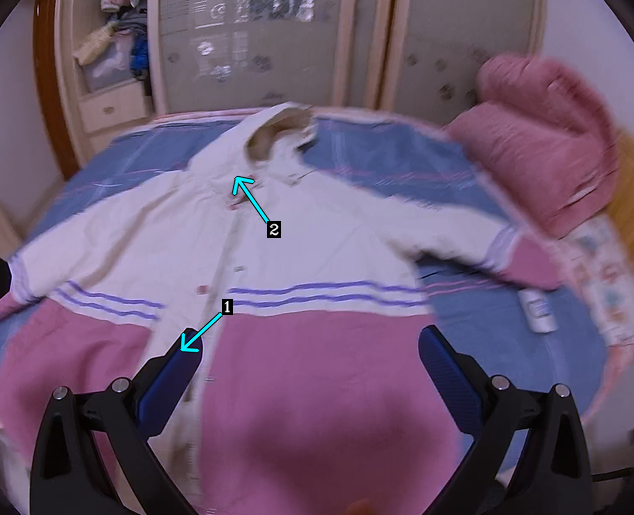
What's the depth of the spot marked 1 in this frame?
8.8 centimetres.
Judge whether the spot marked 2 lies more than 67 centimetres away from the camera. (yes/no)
No.
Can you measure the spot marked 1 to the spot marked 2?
42.0 centimetres.
